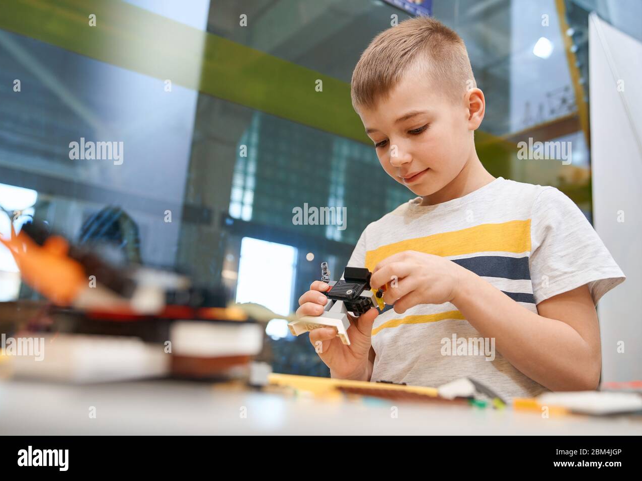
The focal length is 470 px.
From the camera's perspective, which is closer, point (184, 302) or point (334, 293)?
point (184, 302)

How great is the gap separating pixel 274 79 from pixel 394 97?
1.30 m

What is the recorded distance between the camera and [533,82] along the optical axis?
7.84 ft

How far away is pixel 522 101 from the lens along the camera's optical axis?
239 centimetres

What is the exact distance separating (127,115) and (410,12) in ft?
4.67

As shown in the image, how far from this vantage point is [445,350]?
0.72 meters

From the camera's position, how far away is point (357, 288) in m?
0.51

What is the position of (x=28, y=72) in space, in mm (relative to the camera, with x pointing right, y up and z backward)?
(-999, 576, -1588)

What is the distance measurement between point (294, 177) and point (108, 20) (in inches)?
35.0

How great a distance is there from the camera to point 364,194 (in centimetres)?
221

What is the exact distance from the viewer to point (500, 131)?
7.79ft

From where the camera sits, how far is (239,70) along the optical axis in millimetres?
1865

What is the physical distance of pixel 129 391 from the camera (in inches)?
8.2

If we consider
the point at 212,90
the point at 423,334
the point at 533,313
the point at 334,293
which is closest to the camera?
the point at 334,293

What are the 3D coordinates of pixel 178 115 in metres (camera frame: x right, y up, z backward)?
(-0.55, 0.48, -1.79)

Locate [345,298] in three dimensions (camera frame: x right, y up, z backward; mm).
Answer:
(27, -63, -502)

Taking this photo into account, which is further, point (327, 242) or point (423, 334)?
point (327, 242)

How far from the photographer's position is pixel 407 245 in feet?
2.84

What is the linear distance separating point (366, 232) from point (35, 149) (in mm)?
1238

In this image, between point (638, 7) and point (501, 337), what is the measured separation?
265cm

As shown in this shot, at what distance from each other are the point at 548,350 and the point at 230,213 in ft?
4.68

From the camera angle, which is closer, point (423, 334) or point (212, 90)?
point (423, 334)

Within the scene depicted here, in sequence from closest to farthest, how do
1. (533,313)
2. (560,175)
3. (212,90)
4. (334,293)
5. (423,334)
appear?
(334,293) < (533,313) < (423,334) < (212,90) < (560,175)
